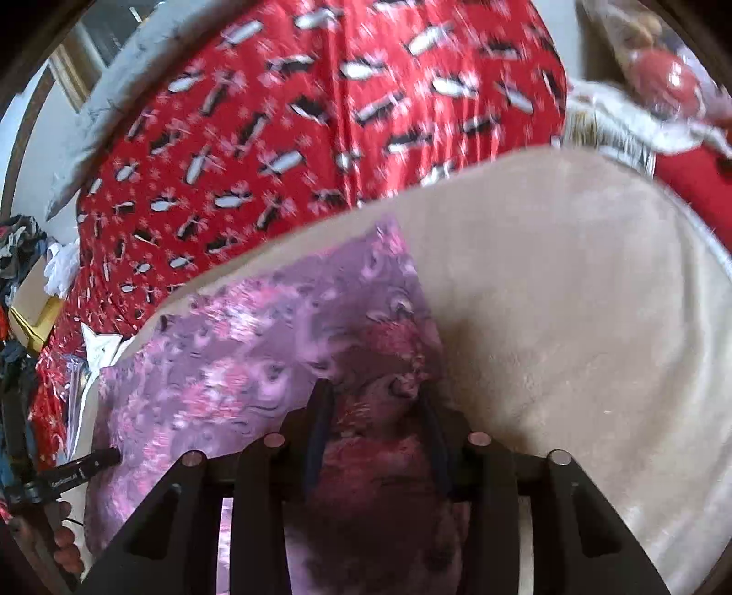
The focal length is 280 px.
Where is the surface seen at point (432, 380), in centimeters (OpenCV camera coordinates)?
(2.6, 3.0, 11.8)

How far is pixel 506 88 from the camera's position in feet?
0.668

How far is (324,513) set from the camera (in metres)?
0.084

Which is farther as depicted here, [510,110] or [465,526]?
[510,110]

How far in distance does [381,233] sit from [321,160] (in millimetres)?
150

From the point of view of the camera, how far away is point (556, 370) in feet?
0.331

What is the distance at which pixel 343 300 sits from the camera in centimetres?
16.1

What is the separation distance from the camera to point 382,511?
8.0 centimetres

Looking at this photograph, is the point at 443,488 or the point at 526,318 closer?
the point at 443,488

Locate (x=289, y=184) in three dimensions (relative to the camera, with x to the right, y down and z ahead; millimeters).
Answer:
(-94, -146, 287)

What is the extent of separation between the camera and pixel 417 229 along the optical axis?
0.638ft

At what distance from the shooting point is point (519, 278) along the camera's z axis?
13.5 cm

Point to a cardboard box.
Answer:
(27,293)

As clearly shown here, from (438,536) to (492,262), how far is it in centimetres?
13.9

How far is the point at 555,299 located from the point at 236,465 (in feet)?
0.498

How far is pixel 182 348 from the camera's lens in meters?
0.194

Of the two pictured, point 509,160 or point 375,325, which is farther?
point 509,160

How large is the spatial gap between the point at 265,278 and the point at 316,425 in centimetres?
14.8
